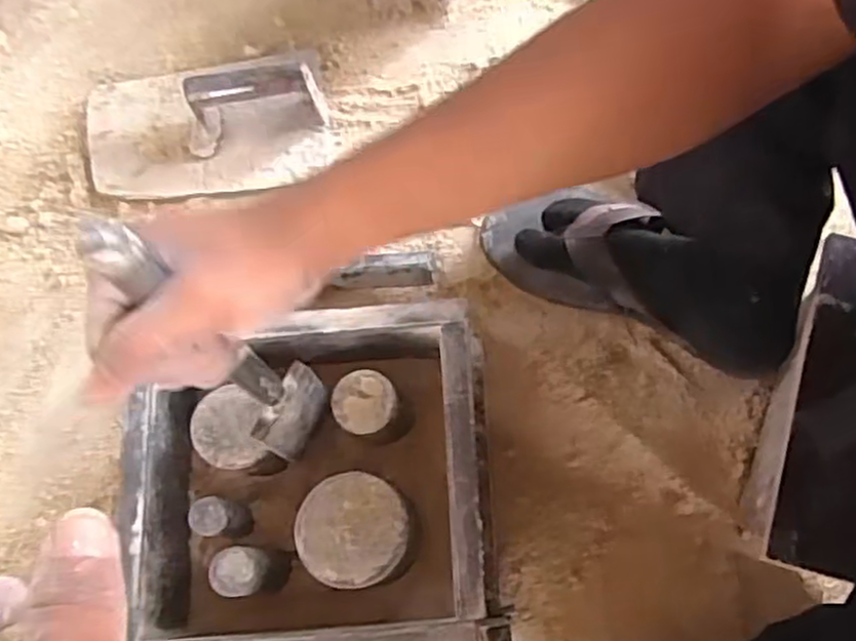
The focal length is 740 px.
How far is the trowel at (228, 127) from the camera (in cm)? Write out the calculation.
Edge pixels: (86, 154), (328, 113)
True size ≈ 22.4 cm
Size in pixels = √((328 − 86)² + (154 − 113)²) = 245 px
Distance from the camera = focal length × true size ÷ size in pixels = 740 × 22.4 ÷ 245 = 67.7 cm
